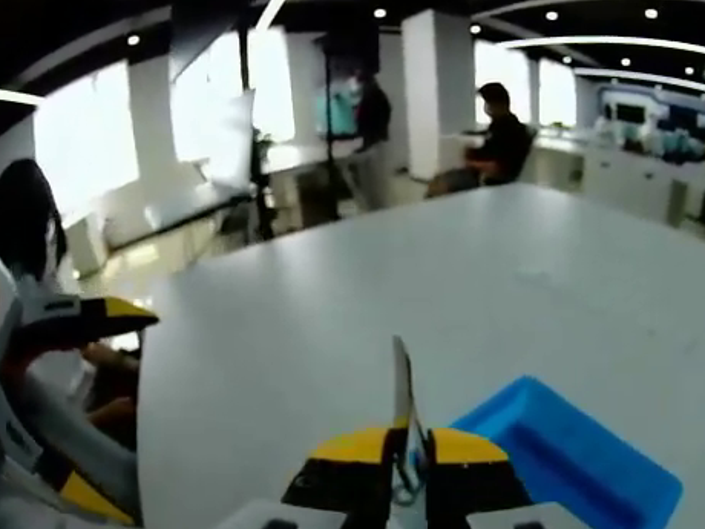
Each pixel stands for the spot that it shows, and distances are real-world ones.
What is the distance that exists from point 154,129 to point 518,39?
529.1 cm

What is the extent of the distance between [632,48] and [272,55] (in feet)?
17.240

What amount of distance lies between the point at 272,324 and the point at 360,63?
1.566 meters

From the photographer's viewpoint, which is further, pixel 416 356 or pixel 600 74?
pixel 600 74

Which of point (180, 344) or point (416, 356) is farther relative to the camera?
point (180, 344)

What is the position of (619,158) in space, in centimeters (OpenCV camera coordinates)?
(195.4, -82.1, 172.5)

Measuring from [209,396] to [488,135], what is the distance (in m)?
1.981

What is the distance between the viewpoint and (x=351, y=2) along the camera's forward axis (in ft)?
9.549

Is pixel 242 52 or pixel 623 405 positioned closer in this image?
pixel 623 405

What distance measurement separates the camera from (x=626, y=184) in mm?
1643

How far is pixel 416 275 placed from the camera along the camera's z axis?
1.688ft

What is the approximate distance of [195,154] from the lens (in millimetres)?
3639

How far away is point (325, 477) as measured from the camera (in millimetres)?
68

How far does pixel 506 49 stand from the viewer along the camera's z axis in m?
3.868

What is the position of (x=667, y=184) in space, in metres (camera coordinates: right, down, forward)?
(2.041, -0.555, 1.339)

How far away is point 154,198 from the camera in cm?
359.5

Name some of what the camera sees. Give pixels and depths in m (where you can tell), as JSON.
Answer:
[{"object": "tweezers", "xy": [400, 381]}, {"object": "container", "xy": [575, 471], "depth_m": 0.174}]

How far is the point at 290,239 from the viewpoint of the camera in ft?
2.389
